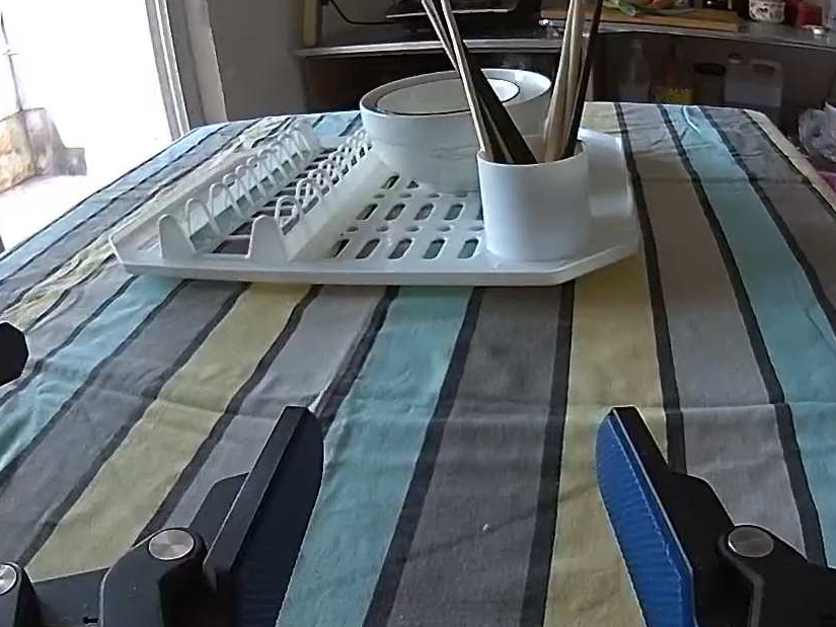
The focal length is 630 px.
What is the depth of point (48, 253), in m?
0.483
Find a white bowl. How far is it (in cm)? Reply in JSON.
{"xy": [416, 118], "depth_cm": 43.1}
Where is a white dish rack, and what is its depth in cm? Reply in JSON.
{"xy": [349, 205], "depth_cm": 49.0}
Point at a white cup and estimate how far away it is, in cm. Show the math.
Position in the image: (535, 210)
Edges: (482, 210), (590, 200)
Apparent size = sqrt((590 - 482)^2 + (210 - 200)^2) = 108 px
Physical size: about 6.4 cm
Depth = focal length * physical size / apparent size = 630 * 6.4 / 108 = 37.3 cm
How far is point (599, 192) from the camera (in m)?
0.452
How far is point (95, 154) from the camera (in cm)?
276.8
